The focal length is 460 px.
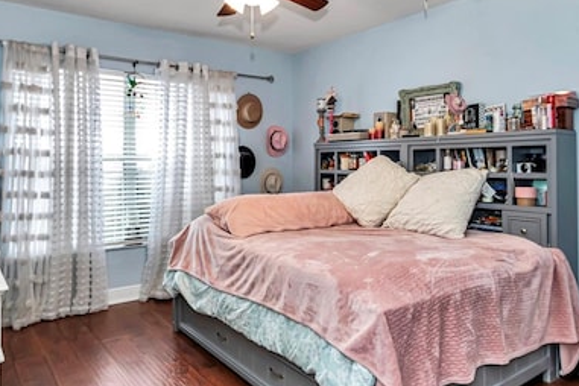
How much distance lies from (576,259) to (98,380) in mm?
2973

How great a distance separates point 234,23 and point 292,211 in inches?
78.6

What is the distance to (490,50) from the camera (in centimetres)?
324

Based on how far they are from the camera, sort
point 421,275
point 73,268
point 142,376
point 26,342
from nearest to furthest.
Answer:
point 421,275, point 142,376, point 26,342, point 73,268

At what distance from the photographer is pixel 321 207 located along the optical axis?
3.40 meters

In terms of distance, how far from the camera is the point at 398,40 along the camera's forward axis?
155 inches

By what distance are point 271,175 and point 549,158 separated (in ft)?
9.76

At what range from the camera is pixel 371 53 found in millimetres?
4242

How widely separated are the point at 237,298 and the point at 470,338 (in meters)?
1.22

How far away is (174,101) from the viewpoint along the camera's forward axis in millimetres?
4414

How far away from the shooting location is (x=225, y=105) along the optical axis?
15.3ft

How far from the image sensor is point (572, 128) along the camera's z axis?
9.24ft

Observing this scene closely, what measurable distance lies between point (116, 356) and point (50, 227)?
1.33 m

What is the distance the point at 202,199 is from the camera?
4.59 metres

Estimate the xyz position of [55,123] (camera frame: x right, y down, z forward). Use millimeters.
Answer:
(-1917, -582, 3845)

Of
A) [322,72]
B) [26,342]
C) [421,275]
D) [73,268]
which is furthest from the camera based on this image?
[322,72]

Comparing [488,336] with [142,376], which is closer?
[488,336]

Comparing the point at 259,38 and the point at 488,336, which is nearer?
the point at 488,336

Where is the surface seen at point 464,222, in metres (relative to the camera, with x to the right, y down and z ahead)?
(1.11, 0.18, 2.91)

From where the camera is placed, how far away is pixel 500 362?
85.2 inches

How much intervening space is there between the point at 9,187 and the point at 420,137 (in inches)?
126

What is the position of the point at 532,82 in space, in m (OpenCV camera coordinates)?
(1.65, -0.75, 3.01)

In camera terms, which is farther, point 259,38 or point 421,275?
point 259,38
